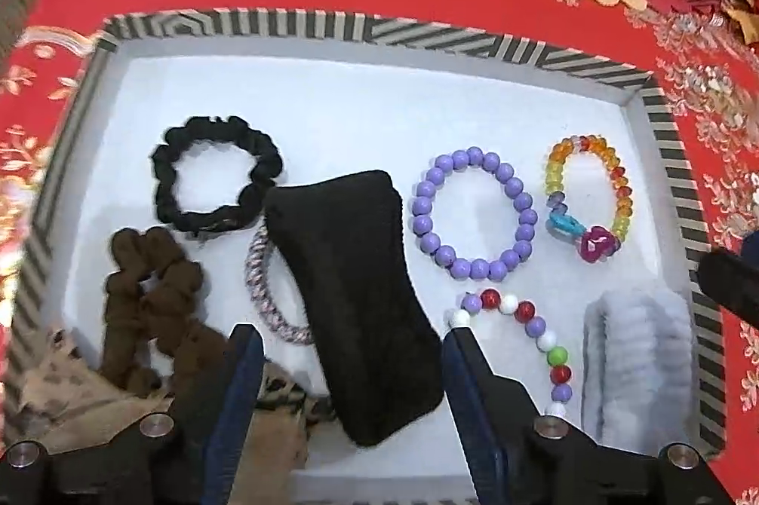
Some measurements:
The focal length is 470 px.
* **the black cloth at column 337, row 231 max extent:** 100 mm
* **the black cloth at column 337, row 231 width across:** 42 mm
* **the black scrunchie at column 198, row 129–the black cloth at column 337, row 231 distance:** 99 mm
